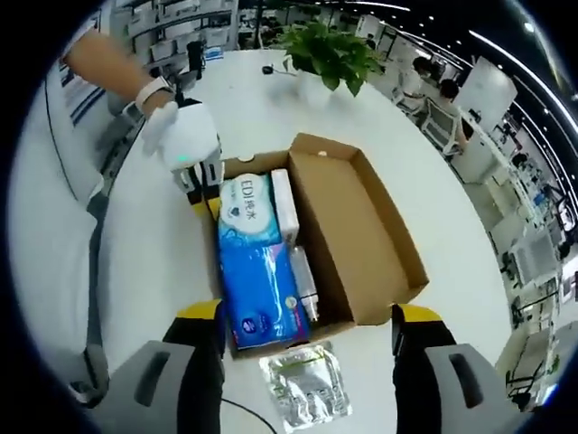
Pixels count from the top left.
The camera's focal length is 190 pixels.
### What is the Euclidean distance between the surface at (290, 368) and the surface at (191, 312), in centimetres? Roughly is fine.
approx 19 centimeters

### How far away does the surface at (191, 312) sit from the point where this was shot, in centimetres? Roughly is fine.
Close to 8 centimeters.

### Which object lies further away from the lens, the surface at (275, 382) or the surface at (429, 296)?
The surface at (429, 296) lies farther out.

